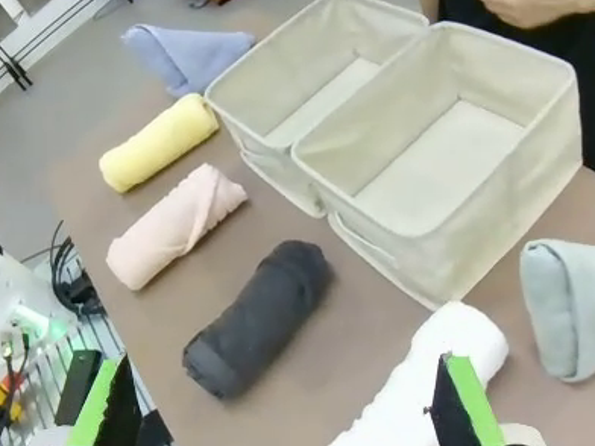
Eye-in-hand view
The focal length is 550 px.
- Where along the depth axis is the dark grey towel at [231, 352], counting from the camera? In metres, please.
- 0.596 metres
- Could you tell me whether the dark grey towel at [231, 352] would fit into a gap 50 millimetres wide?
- No
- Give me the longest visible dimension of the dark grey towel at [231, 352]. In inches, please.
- 8.3 inches
